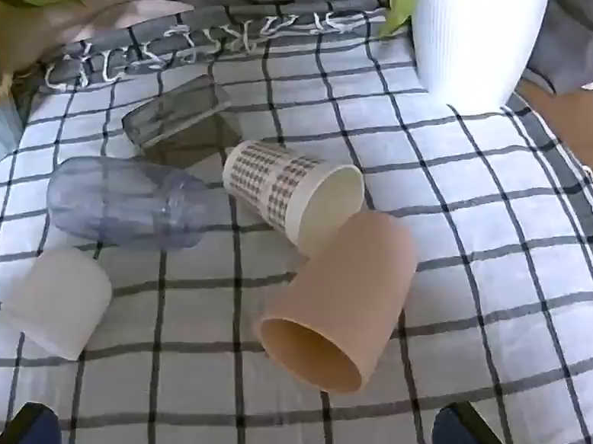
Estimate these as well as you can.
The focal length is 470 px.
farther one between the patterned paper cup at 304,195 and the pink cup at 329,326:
the patterned paper cup
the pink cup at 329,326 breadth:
2.6 inches
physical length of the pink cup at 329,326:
4.7 inches
